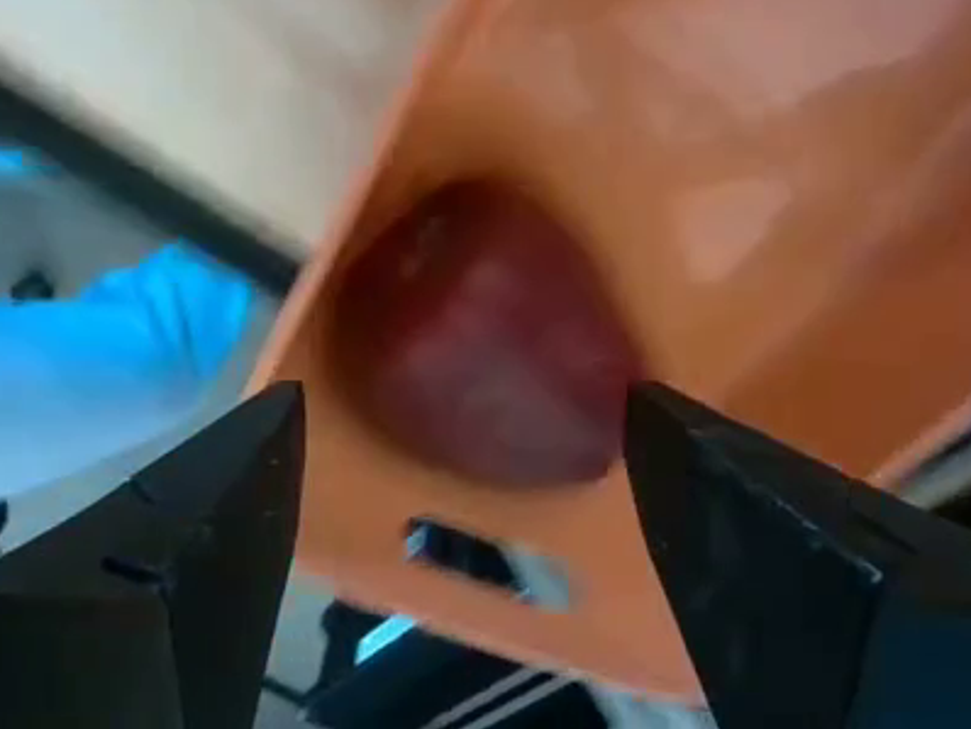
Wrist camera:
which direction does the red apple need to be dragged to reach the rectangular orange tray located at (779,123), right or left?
right
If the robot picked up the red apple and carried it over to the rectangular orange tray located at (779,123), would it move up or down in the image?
up
